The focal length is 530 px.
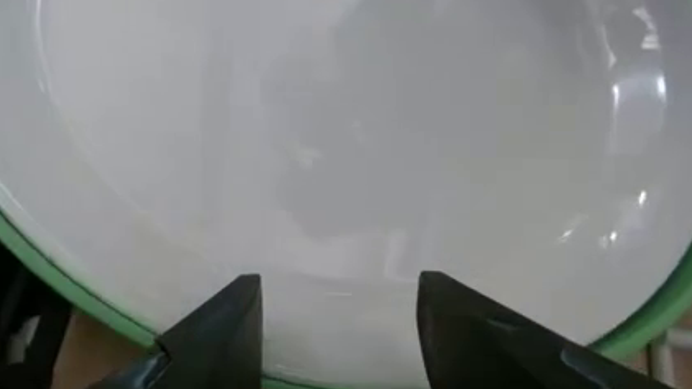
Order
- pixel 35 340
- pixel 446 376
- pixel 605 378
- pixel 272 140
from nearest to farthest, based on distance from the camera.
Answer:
pixel 605 378
pixel 446 376
pixel 35 340
pixel 272 140

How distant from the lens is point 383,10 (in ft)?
0.594

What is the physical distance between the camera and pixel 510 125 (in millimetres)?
180

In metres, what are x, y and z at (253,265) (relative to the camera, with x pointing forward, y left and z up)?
(0.138, 0.025, -0.019)

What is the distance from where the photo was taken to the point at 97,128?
0.138m

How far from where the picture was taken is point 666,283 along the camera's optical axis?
6.30 inches

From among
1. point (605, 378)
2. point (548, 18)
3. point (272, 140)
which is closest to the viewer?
point (605, 378)

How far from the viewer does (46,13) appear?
0.144 metres

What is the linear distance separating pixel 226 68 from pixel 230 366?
10.5 cm

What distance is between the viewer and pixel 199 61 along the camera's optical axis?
6.14 inches

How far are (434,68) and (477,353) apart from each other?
0.119 meters

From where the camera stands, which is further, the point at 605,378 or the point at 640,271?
the point at 640,271

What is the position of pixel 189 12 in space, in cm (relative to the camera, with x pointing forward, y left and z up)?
(16.0, 4.8, 5.6)

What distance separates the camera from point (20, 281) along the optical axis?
0.121 metres

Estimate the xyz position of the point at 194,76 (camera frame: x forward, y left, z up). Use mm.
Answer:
(154, 45, 35)

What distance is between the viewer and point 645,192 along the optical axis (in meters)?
0.177

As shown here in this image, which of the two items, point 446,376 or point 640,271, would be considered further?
point 640,271

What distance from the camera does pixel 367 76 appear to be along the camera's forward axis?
171mm

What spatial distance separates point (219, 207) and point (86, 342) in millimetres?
48

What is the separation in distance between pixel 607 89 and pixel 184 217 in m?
0.149

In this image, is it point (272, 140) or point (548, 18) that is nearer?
point (272, 140)

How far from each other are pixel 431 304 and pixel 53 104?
0.110m

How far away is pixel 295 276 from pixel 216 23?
82 millimetres
